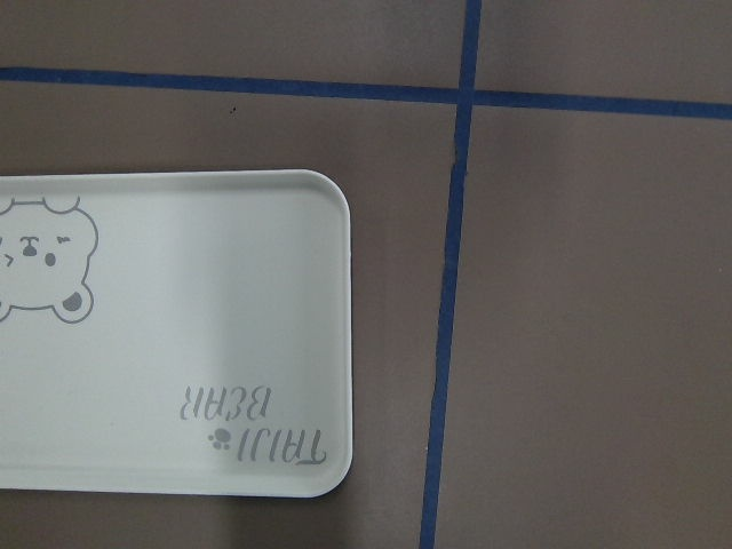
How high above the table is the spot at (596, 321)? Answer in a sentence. Its height is 0.0 inches.
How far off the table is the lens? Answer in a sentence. It's 14.4 inches up.
